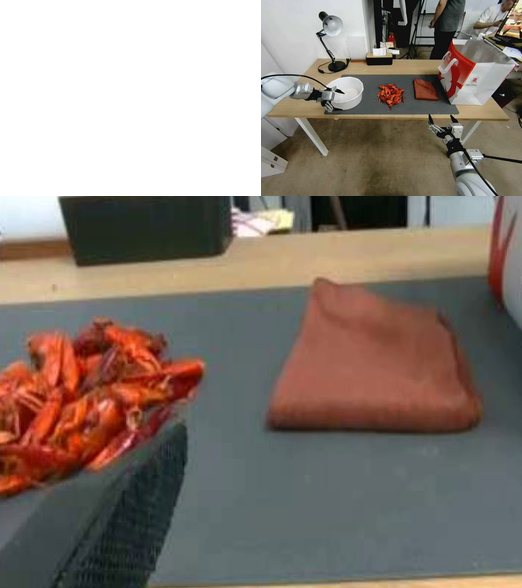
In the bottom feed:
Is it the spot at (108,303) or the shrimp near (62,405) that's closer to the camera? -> the shrimp near (62,405)
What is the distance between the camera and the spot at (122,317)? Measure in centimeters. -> 58.7 cm
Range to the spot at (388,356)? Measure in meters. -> 0.380 m
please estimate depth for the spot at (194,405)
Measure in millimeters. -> 395 mm
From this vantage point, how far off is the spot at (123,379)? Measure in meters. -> 0.397 m
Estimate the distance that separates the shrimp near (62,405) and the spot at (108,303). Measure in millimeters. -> 277 mm
